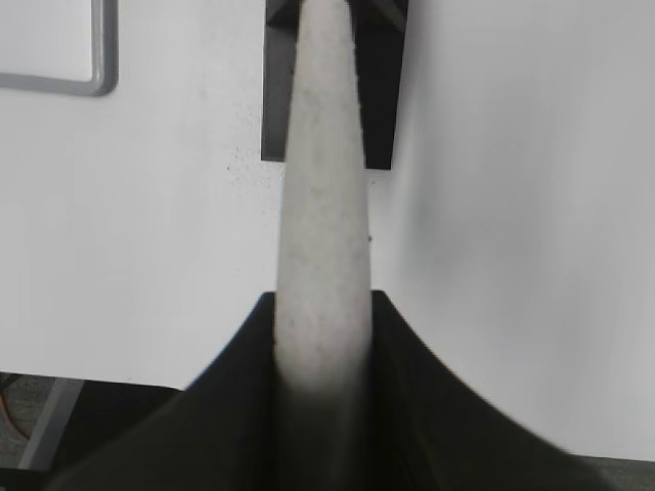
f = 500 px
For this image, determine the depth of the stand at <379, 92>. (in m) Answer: Close to 0.288 m.
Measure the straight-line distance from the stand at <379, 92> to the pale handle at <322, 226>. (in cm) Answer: I get 21.5 cm.
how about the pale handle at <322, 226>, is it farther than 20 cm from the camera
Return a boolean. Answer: false
